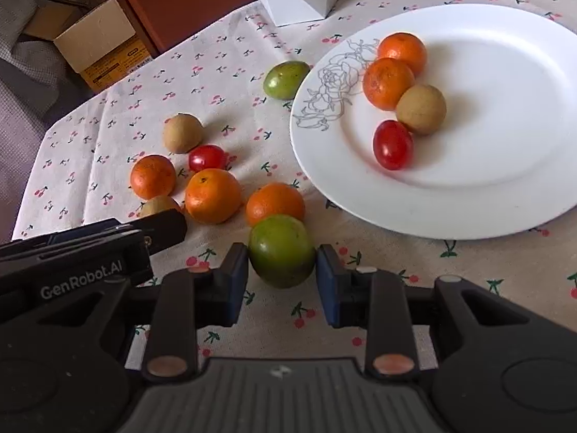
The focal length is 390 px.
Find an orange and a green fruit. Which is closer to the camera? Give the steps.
Orange: at (274, 198), depth ≈ 18.6 cm
Green fruit: at (283, 254), depth ≈ 13.4 cm
Depths: 13.4 < 18.6
Closer to the camera: green fruit
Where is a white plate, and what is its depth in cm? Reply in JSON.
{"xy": [533, 128], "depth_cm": 17.4}
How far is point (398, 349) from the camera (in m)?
0.061
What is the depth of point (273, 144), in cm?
25.1
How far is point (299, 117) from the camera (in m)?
0.236
